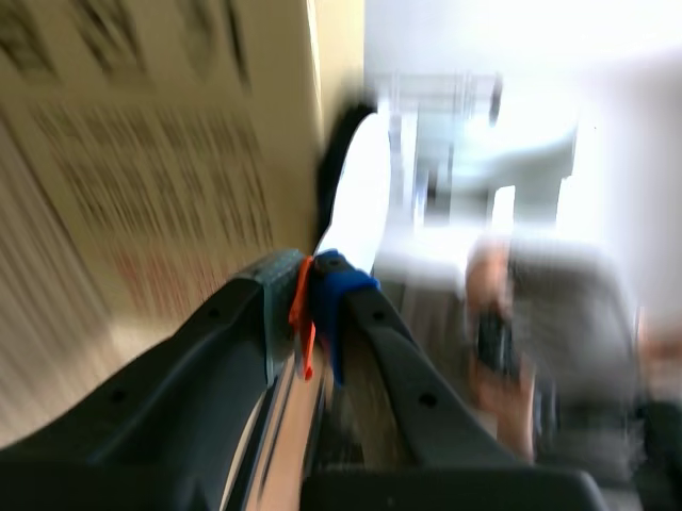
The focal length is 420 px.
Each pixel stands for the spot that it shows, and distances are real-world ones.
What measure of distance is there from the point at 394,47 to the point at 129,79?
88.79 inches

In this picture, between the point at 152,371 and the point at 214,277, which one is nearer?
the point at 152,371

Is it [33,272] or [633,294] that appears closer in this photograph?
[33,272]

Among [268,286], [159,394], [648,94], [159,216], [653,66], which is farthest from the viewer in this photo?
[648,94]

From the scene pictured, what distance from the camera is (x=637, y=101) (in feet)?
7.38

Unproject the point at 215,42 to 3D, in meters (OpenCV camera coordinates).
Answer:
(-0.034, -0.055, 0.106)

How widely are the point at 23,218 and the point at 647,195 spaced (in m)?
2.78

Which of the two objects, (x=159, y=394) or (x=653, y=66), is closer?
(x=159, y=394)

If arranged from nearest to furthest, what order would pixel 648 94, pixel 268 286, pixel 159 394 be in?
pixel 159 394
pixel 268 286
pixel 648 94

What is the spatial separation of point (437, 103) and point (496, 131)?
39.4 cm

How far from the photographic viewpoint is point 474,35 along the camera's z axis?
1.93m

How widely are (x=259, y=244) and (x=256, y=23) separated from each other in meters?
0.07

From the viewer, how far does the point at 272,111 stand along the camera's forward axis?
0.12 meters

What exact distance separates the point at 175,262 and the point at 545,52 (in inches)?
91.23

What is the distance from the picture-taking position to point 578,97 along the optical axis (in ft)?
7.63

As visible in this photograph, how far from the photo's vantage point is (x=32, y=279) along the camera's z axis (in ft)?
0.51

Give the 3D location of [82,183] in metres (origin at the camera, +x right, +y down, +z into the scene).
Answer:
(-0.093, -0.025, 0.145)

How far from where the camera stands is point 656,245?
7.446 ft

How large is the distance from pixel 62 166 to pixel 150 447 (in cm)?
12.4

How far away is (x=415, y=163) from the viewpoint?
2521 mm

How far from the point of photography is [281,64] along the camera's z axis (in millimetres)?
108

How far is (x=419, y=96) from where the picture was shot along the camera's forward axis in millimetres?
2474

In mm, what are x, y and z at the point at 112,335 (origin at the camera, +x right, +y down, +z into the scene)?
(-115, 41, 202)
